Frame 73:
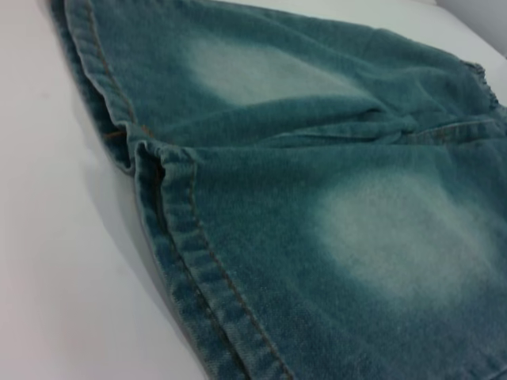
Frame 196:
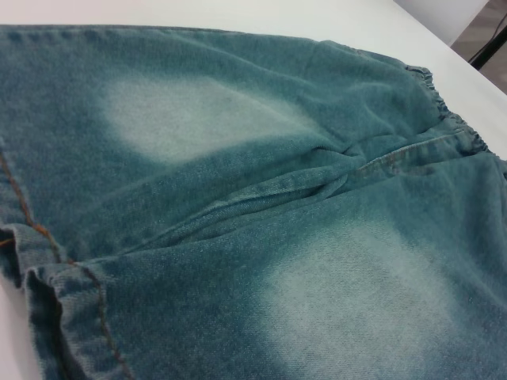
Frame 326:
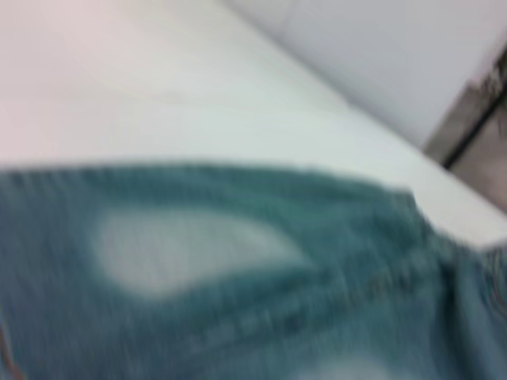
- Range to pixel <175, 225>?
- Approximately 13.3 inches.
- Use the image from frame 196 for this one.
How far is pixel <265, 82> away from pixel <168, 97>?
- Approximately 3.7 inches.
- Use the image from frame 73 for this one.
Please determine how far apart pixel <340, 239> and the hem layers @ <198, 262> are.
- Approximately 3.6 inches.
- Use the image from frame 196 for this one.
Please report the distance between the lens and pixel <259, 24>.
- Approximately 19.4 inches.
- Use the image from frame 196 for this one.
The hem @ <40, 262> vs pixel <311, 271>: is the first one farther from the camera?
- No.
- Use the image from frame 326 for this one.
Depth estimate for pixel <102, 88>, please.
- Approximately 18.1 inches.
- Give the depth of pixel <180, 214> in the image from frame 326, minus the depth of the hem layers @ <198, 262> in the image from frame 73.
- 5.2 inches.
